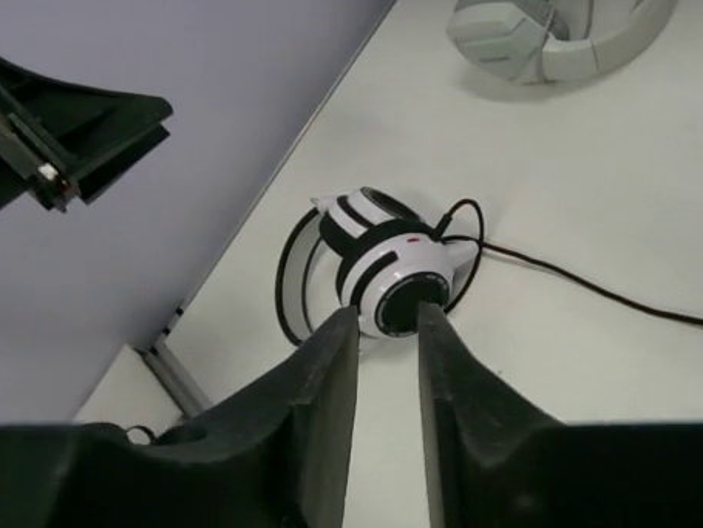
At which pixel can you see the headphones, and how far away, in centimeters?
(383,258), 46.5 centimeters

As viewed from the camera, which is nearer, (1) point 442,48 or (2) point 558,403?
(2) point 558,403

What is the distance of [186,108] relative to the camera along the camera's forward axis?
771 millimetres

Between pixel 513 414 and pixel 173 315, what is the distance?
820mm

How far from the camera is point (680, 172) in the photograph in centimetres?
43.3

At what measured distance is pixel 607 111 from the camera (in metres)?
0.500

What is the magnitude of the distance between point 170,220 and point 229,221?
7.9 cm

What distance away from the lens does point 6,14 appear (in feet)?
2.105

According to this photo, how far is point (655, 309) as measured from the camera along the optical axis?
401mm

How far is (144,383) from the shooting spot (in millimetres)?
755

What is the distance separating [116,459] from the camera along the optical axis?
1.40 inches

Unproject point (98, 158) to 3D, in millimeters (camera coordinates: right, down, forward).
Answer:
(-158, -67, 394)

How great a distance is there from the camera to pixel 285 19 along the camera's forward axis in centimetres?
79.8

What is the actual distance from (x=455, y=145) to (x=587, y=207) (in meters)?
0.171

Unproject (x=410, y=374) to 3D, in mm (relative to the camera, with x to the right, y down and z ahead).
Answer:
(50, 93, 516)

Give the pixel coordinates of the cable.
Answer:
(654,312)

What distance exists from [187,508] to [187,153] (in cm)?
78.7

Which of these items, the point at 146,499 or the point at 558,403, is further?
the point at 558,403

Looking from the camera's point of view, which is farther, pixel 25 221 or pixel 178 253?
pixel 178 253
